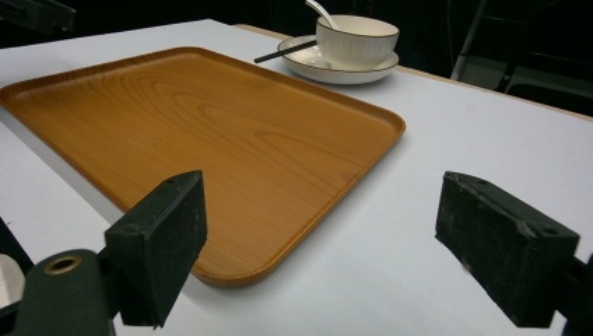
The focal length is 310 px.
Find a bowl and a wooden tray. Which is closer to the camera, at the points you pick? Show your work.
Bowl: at (357, 46), depth ~ 38.4 cm
Wooden tray: at (148, 116), depth ~ 31.2 cm
Depths: 31.2 < 38.4
Answer: wooden tray
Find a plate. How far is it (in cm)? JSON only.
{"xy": [326, 73], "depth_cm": 38.9}
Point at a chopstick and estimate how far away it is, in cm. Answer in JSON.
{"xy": [308, 45], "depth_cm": 45.2}
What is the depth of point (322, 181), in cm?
24.8
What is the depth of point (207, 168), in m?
0.252
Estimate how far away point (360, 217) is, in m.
0.221
